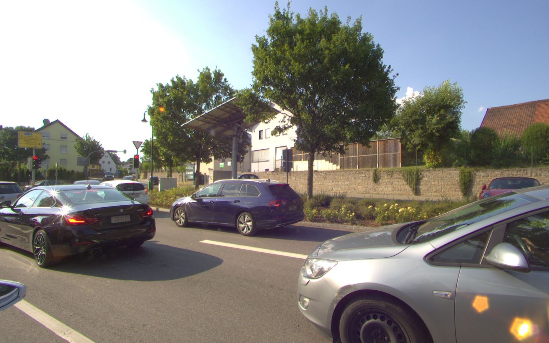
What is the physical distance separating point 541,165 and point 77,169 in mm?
73941

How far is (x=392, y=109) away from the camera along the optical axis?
9.71m

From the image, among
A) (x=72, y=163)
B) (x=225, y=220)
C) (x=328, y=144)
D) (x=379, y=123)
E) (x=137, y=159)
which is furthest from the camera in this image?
(x=72, y=163)

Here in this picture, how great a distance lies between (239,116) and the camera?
14950 millimetres

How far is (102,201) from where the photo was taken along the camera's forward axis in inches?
207

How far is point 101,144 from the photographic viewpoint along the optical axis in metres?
55.2

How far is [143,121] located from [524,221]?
24.6 meters

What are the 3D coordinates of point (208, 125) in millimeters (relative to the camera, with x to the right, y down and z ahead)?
(-3616, -2663, 15264)

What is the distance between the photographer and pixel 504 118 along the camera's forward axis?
34303 millimetres

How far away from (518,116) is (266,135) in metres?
31.4

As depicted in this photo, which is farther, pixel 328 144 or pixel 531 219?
pixel 328 144

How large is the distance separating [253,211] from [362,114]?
5.34 meters

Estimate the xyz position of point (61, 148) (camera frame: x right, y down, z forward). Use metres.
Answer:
(-45.18, -5.68, 59.40)

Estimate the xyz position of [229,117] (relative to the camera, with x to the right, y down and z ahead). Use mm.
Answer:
(-2395, -2974, 14783)

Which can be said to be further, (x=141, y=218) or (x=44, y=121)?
(x=44, y=121)

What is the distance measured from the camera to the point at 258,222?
23.5 ft

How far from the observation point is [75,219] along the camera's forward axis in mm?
4694

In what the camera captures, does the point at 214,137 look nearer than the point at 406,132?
Yes

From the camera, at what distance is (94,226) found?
4787 mm

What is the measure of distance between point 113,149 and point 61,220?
5421 centimetres

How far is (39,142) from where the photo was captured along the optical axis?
23473 mm

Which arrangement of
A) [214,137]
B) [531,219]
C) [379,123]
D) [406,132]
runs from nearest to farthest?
1. [531,219]
2. [379,123]
3. [214,137]
4. [406,132]

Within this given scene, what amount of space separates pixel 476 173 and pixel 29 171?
59.6 m
